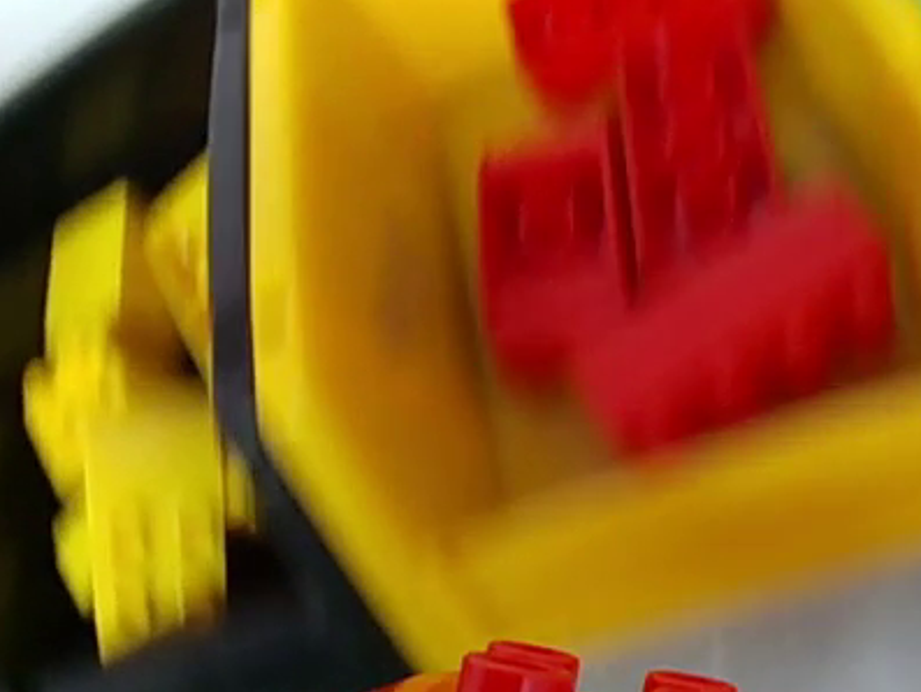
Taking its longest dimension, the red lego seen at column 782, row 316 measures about 6.3 cm.
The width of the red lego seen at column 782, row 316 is 3.0 cm.
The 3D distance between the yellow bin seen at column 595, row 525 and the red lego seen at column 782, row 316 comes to 5.1 cm.
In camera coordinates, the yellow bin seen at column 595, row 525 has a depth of 16.2 cm.
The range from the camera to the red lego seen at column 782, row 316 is 17.2 cm.
